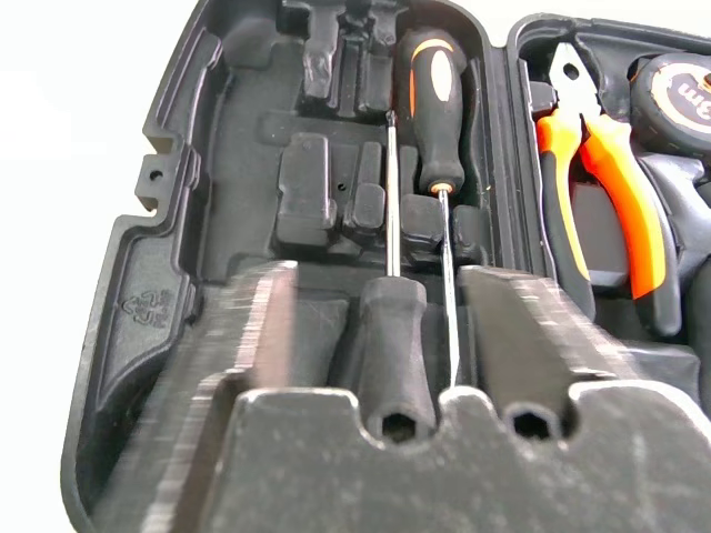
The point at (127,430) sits 14 centimetres from the camera.
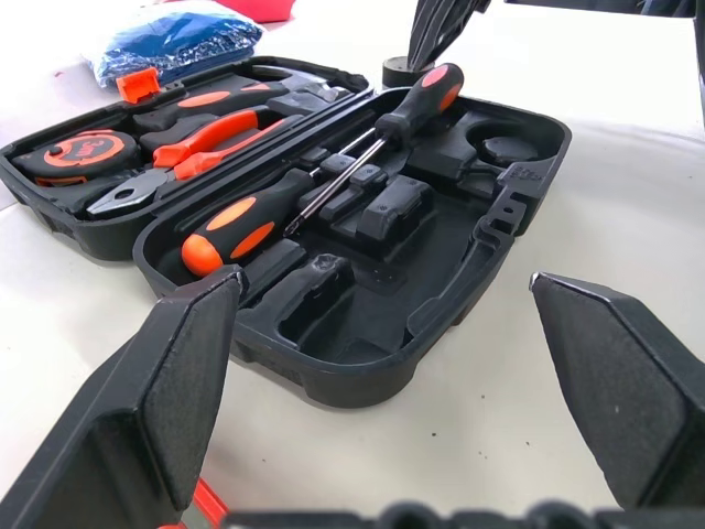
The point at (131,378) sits 6 centimetres from the camera.
